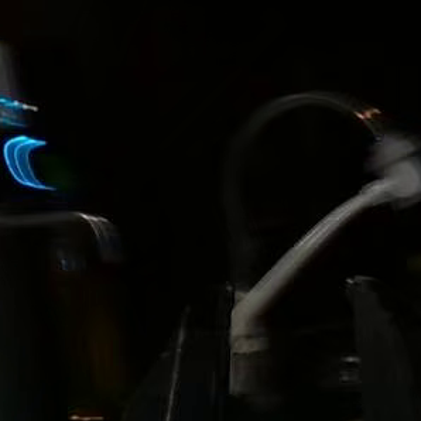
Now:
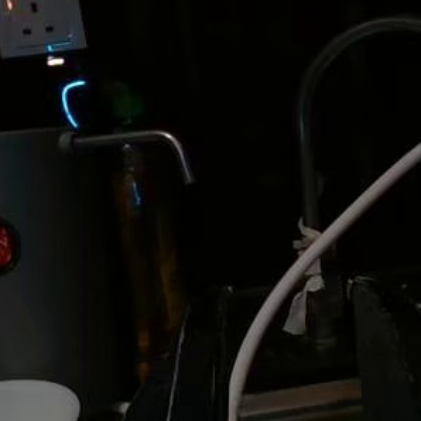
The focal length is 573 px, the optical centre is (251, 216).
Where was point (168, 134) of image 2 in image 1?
[87, 215]
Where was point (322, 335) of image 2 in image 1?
[257, 394]
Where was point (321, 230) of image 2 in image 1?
[251, 292]
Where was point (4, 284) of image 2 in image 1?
out of view
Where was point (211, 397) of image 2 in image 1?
on the gripper
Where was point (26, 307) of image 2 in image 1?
out of view
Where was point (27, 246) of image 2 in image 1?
out of view
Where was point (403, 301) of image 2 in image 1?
on the gripper
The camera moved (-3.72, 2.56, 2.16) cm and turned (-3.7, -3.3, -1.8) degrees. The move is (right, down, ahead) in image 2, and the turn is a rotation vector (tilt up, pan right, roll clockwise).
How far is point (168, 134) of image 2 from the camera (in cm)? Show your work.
Match in image 1: (87, 215)
Lens distortion: small
With the camera's turn undone = (87, 215) rotated by (3.7, 3.3, 1.8) degrees = (123, 174)
Parallax in x = 123 - 168 = -45 px
Pixels from centre = 123 - 251 = -128 px
Depth = (focal length × move right - pixels from centre × move ahead) / parallax = (573 × (-3.72) - (-128) × 2.16) / (-45) = (-2131.56 - (-276.48)) / (-45) = -1855.08 / (-45) = 41.2 cm
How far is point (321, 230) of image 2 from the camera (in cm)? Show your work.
Match in image 1: (251, 292)
Lens distortion: small
With the camera's turn undone = (251, 292) rotated by (3.7, 3.3, 1.8) degrees = (282, 255)
Parallax in x = 282 - 321 = -39 px
Pixels from centre = 282 - 251 = 31 px
Depth = (focal length × move right - pixels from centre × move ahead) / parallax = (573 × (-3.72) - 31 × 2.16) / (-39) = (-2131.56 - 66.96) / (-39) = -2198.52 / (-39) = 56.4 cm
